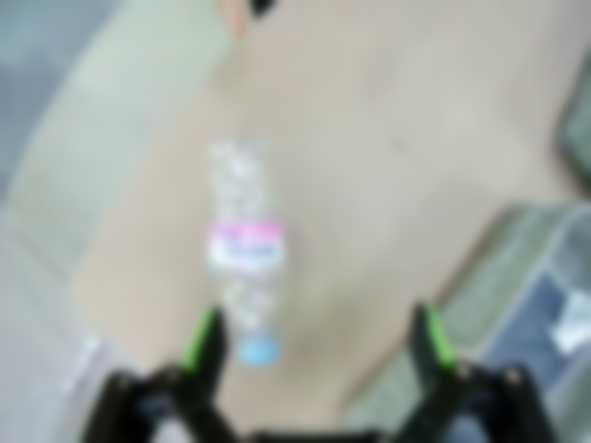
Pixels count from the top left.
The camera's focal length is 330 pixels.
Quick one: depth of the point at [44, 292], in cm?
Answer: 125.9 centimeters
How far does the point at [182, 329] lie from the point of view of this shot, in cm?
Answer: 28.6 centimeters
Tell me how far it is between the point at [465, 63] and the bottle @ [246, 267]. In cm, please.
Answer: 26.4 centimeters
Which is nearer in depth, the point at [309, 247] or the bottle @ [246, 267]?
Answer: The bottle @ [246, 267]
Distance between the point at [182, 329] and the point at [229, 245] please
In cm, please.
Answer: 11.7 centimeters
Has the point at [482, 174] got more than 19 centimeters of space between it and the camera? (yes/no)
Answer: Yes
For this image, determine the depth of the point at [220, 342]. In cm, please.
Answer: 12.8 centimeters
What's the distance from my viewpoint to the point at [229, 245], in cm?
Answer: 22.6 centimeters
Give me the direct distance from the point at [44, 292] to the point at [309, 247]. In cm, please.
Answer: 159.2 centimeters
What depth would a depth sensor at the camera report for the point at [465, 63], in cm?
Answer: 25.8 centimeters
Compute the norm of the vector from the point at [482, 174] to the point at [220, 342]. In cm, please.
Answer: 25.4 centimeters
